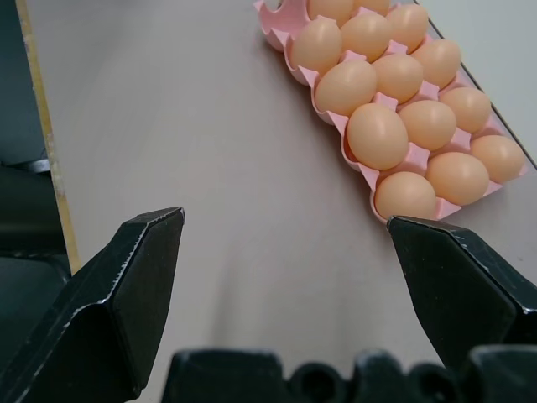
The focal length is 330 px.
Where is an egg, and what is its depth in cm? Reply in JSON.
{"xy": [377, 138], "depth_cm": 22.3}
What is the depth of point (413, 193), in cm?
21.7
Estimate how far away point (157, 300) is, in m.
0.08
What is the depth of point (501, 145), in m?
0.25
